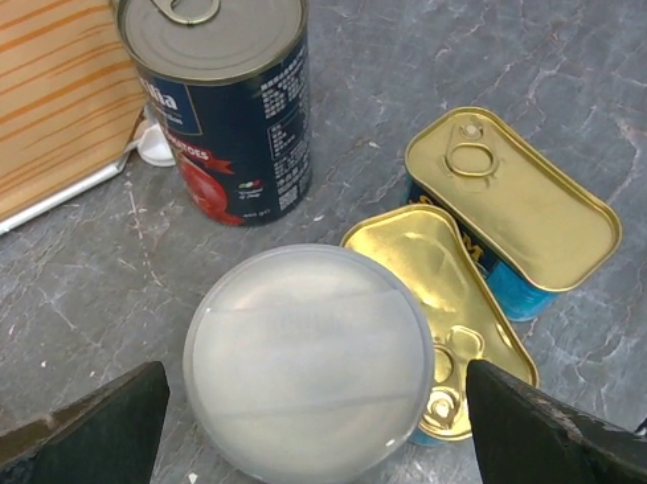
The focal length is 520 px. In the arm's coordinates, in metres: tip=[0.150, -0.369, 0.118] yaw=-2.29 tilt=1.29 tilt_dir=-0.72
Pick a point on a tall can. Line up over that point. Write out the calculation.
Tall can: pixel (221, 56)
Going straight down, the gripper lands at: (313, 373)
Offset right in the image ≈ -0.034 m
Offset up in the image ≈ 0.121 m
Image right, in the arm's axes = (cos(yaw), sin(yaw)) = (cos(-2.29), sin(-2.29)) = (-0.659, -0.752)
Image up, in the arm's axes = (-sin(yaw), cos(yaw)) = (0.752, -0.659)
Move = offset right · image right + offset up · image up = -0.034 · (-0.659, -0.752) + 0.121 · (0.752, -0.659) = (0.113, -0.054) m
Goal = tip + move = (0.150, -0.369) + (0.113, -0.054) = (0.263, -0.423) m
Length of the move = √(0.113² + (-0.054)²) = 0.125 m
Lined up before the move (within 0.02 m)? 0.125 ≥ 0.02, so no
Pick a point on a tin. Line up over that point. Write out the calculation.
Tin: pixel (539, 234)
Going straight down, the gripper lands at: (313, 373)
Offset right in the image ≈ 0.099 m
Offset up in the image ≈ 0.077 m
Image right, in the arm's axes = (cos(yaw), sin(yaw)) = (cos(-2.29), sin(-2.29)) = (-0.659, -0.752)
Image up, in the arm's axes = (-sin(yaw), cos(yaw)) = (0.752, -0.659)
Move = offset right · image right + offset up · image up = 0.099 · (-0.659, -0.752) + 0.077 · (0.752, -0.659) = (-0.007, -0.125) m
Goal = tip + move = (0.150, -0.369) + (-0.007, -0.125) = (0.143, -0.494) m
Length of the move = √((-0.007)² + (-0.125)²) = 0.125 m
Lined up before the move (within 0.02 m)? 0.125 ≥ 0.02, so no
